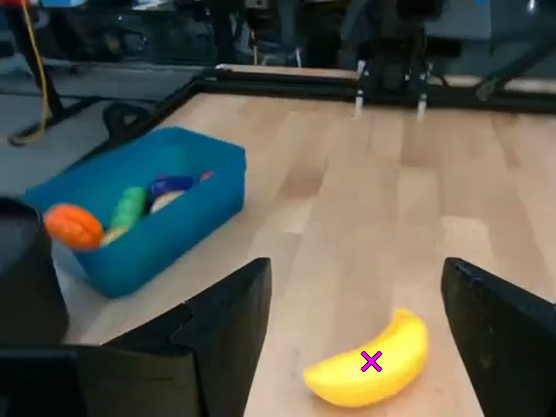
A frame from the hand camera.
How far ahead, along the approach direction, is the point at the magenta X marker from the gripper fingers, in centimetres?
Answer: 9.6
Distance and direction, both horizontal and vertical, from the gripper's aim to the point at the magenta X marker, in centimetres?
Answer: right 1.9, down 11.6
